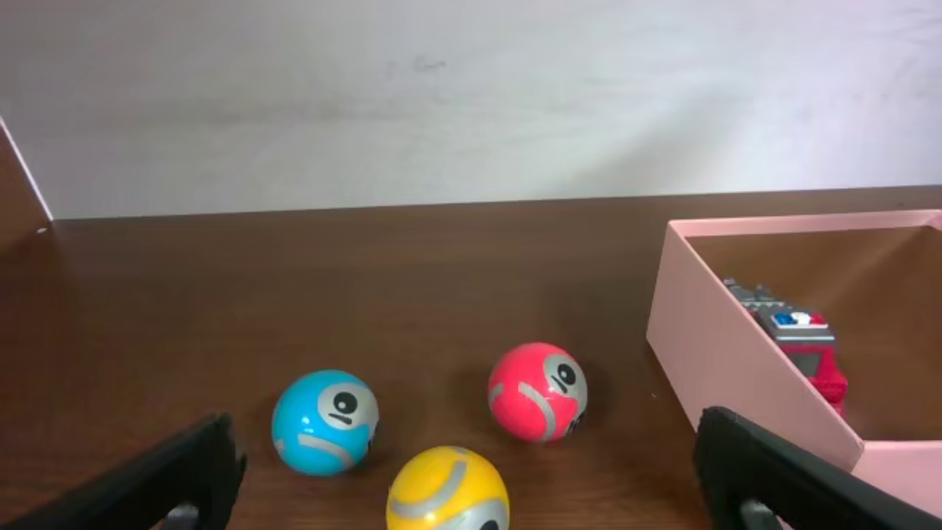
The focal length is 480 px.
Estimate the straight-line distance from the gripper tips to the red ball seen at (537, 389).
180 millimeters
How much should the claw move across and up or down to aim at the yellow ball seen at (446, 492)?
11 millimeters left, 109 millimeters down
Is 400 millimeters more than the distance from the fingertips to the blue ball seen at (326, 420)? Reply YES or NO.
YES
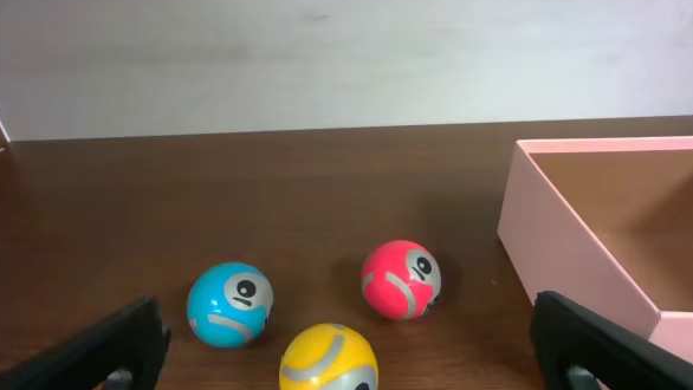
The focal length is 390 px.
Estimate the straight-line distance from the gripper tips to the red ball seen at (400, 271).
180 millimeters
How much should the claw move across and up or down to aim at the yellow ball seen at (329, 362)?
12 millimeters left, 109 millimeters down
Is 400 millimeters more than the distance from the fingertips to the blue ball seen at (231, 291)? Reply YES or NO.
YES
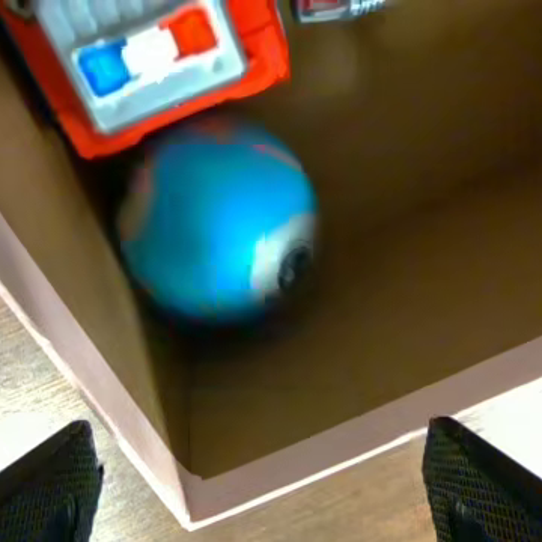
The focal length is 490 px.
Estimate the straight-line distance from the gripper tips to the blue ball.
62 millimeters
